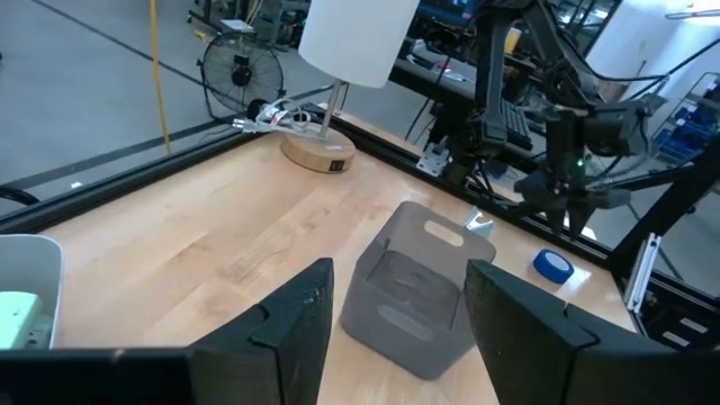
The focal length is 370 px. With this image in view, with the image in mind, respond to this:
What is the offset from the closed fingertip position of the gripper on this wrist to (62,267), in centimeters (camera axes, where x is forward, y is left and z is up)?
(14.9, 22.5, -2.4)

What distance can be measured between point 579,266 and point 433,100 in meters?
0.574

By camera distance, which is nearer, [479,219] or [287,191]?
[287,191]

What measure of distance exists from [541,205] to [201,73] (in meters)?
2.720

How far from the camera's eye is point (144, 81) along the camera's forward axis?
9.111ft

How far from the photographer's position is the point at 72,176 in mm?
1717

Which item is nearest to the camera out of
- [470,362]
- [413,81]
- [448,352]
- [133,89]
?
[448,352]

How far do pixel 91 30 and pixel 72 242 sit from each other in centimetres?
390.7

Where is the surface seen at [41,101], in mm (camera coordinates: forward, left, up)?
(2124, 1896, 617)

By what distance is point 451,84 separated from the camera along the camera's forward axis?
1004 mm

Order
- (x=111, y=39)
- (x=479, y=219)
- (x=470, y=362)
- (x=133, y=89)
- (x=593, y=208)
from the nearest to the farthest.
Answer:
(x=470, y=362), (x=593, y=208), (x=479, y=219), (x=133, y=89), (x=111, y=39)

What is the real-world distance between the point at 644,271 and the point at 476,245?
40.3 cm

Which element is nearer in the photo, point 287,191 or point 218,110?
point 287,191

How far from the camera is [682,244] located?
3.495 m

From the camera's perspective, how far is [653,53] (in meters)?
4.102

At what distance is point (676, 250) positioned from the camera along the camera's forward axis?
3.339 meters

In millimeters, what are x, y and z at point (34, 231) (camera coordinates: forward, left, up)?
(354, 323, -24)

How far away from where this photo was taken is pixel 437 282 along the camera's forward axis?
19.87 inches

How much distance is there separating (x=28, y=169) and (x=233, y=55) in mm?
1420

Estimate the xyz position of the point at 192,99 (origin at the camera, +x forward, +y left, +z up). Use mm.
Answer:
(2810, 1318, 830)

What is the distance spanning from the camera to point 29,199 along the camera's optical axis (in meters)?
1.238

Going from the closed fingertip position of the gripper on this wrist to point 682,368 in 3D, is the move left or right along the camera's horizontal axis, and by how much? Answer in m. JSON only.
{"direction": "right", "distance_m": 0.026}

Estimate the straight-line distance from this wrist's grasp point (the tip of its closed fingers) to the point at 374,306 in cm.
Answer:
25.1

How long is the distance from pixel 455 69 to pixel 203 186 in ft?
3.024

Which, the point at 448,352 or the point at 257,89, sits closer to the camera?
the point at 448,352

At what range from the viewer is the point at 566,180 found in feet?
1.849

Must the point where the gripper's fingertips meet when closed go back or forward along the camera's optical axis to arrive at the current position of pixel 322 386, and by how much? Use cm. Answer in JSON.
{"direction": "forward", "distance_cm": 21.9}
